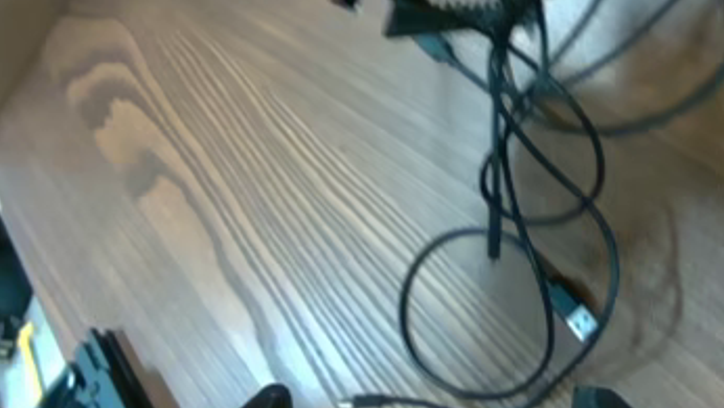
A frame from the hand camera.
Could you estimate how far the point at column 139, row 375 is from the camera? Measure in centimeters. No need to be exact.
54 centimeters

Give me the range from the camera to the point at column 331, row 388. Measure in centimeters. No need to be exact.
42 centimeters

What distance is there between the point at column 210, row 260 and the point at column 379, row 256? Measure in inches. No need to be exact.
6 inches

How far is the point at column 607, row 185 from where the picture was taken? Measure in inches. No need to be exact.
13 inches

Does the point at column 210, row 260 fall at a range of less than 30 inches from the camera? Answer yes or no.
yes

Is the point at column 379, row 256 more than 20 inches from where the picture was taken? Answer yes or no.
no

